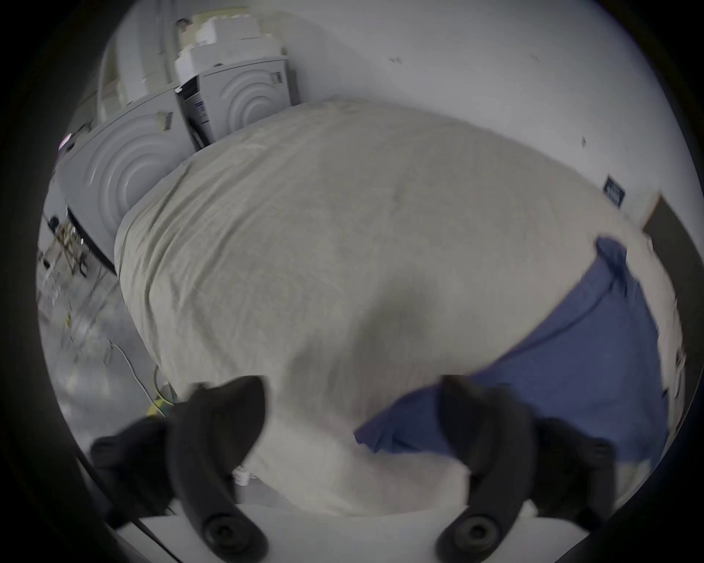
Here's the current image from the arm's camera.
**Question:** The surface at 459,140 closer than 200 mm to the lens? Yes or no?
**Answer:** no

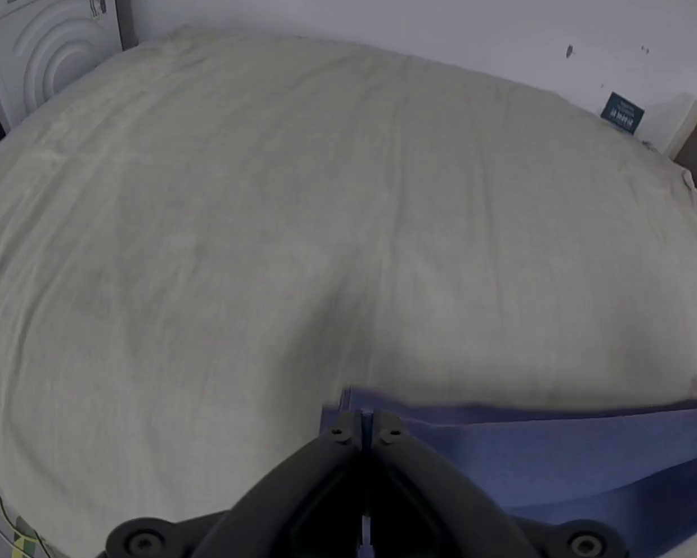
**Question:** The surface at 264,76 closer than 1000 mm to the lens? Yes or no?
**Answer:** yes

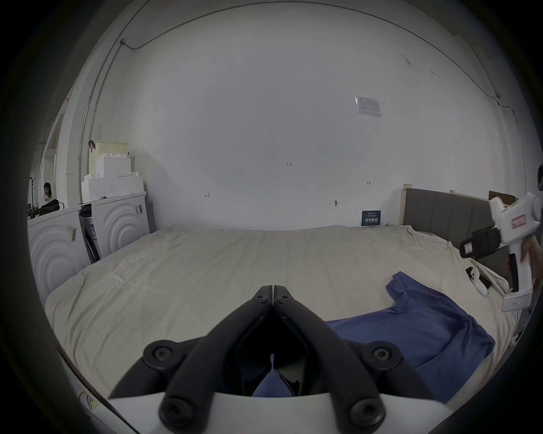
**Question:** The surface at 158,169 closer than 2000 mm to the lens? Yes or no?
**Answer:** yes

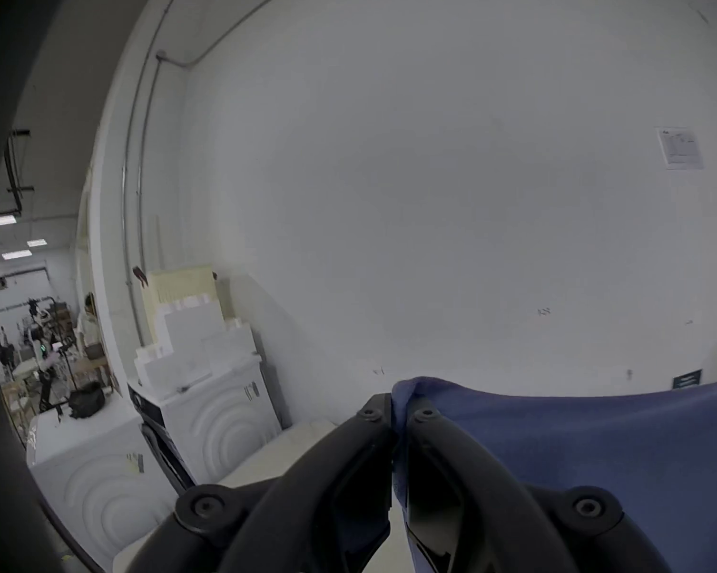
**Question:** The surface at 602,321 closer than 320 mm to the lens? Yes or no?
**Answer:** no

